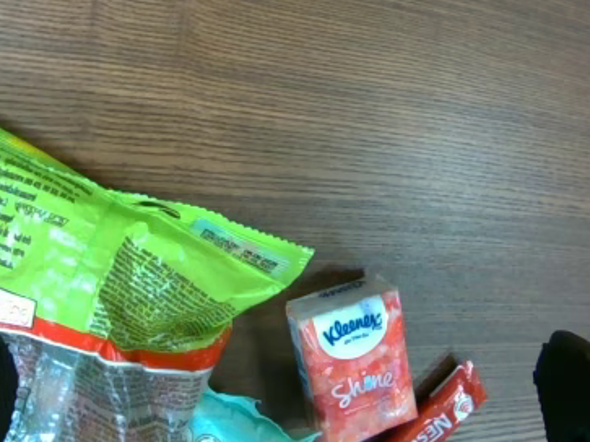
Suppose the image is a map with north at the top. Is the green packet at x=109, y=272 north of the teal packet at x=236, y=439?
yes

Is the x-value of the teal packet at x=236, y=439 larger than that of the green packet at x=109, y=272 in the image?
yes

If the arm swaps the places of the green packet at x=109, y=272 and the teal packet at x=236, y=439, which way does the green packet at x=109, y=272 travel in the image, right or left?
right

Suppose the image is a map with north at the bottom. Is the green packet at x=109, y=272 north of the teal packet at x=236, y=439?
no

